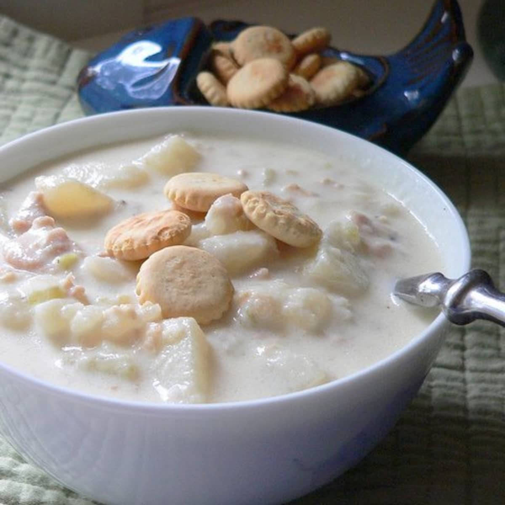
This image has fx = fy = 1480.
Input: Check whether the width of the diced potato cube at (182, 362) is under 30 mm. Yes or no?
Output: yes
Input: For a 44 mm opening, is the round cracker at (185, 283) narrow enough? Yes or no?
Output: yes
Input: Find the real distance, not the image one, between the chopped clam piece at (28, 212) and the diced potato cube at (182, 362).
Output: 83 mm
